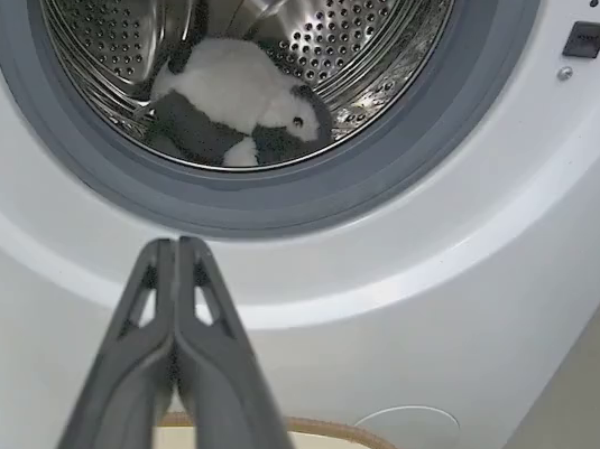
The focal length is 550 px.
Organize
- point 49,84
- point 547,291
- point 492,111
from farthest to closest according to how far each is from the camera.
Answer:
1. point 547,291
2. point 492,111
3. point 49,84

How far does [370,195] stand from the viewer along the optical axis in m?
0.425

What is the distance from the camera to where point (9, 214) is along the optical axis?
0.388 metres

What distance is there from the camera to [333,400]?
52.8 centimetres

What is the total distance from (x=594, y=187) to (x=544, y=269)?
2.94 inches

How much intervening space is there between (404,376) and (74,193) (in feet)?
1.091

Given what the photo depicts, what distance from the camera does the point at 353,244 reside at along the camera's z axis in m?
0.451

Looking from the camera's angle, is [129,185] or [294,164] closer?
[129,185]

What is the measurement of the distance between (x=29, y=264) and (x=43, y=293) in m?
0.030

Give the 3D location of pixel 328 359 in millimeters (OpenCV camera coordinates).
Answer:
(22, 120, 495)

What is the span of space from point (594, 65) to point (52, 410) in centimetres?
52.3

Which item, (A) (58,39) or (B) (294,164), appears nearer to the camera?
(A) (58,39)

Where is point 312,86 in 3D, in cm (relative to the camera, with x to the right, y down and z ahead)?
(1.1, -16.7, 67.8)

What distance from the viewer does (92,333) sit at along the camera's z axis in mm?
443

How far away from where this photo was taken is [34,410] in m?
0.491

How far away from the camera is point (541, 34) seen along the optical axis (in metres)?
0.378

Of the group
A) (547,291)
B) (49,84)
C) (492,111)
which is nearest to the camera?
(49,84)

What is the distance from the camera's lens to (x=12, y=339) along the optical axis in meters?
0.436

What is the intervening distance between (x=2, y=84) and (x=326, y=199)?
0.246m

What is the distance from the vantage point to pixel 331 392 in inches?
20.55

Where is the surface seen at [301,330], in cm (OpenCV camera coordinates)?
(-0.2, 9.0, 46.9)

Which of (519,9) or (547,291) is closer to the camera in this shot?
(519,9)

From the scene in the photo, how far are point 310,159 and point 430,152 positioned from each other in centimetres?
11.4
